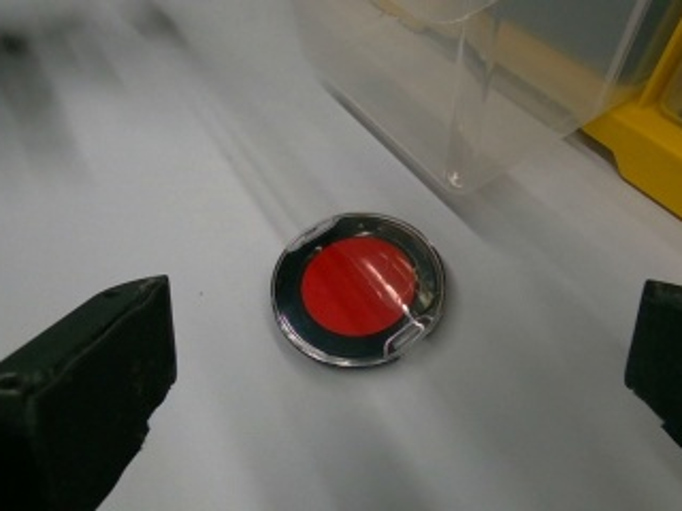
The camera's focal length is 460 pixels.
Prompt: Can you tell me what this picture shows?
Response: A round, clear-covered case with a red centre and a black rim lies on a pale surface between two dark gripper fingers, with a clear plastic container behind it.

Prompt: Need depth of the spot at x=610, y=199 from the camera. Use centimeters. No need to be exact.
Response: ~18 centimeters

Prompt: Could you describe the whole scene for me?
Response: Two dark gripper fingers reach in from the left and right over a whitish surface, and a shiny round object in red and black lies between them. Behind it, towards the upper right, are a clear plastic container and something yellow. The upper left has some dark, blurry shapes.

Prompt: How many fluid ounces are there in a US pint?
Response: There are 16 US fluid ounces in a US pint.

